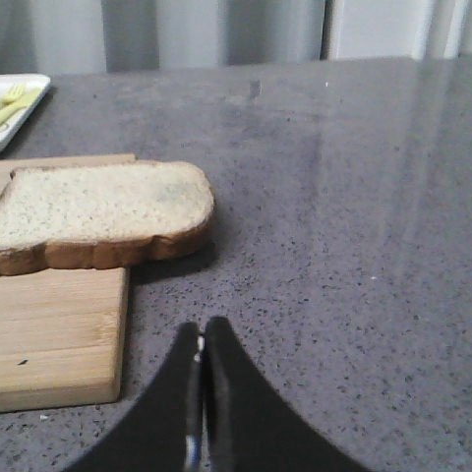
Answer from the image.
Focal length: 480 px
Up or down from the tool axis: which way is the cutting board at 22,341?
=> down
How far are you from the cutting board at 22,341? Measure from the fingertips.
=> about 5.6in
